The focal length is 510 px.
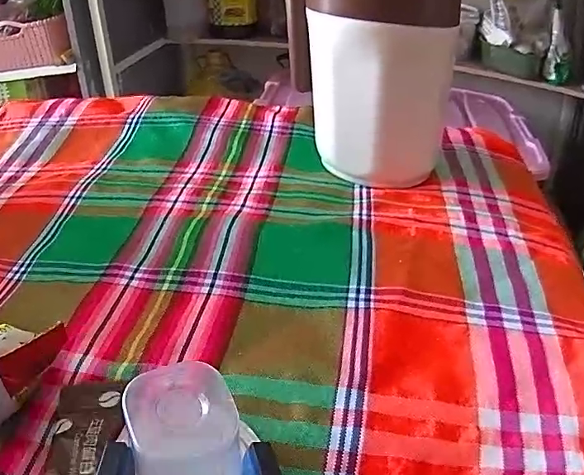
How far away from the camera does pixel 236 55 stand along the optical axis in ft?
3.89

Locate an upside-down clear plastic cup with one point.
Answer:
(183, 439)

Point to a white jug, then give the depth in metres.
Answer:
(382,75), 0.248 metres

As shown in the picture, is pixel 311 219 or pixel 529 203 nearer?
pixel 311 219

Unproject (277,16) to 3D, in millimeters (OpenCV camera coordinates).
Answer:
(-12, -507, 1091)

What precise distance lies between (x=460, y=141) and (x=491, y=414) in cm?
22.4

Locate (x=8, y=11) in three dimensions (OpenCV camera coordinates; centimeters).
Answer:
(-54.2, -49.7, 86.2)

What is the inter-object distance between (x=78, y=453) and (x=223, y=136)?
238mm

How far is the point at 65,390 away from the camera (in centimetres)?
15.6

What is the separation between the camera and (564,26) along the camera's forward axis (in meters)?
0.93

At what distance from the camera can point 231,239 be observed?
0.23 m

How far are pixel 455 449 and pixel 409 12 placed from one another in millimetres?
193

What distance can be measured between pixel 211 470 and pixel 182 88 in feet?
4.15

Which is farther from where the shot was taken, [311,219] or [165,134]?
[165,134]

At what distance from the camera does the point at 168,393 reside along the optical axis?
0.11m

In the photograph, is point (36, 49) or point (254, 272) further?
point (36, 49)

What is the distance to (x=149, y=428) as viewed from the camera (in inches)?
4.18

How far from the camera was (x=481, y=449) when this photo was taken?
5.88 inches

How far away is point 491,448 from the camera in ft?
0.49
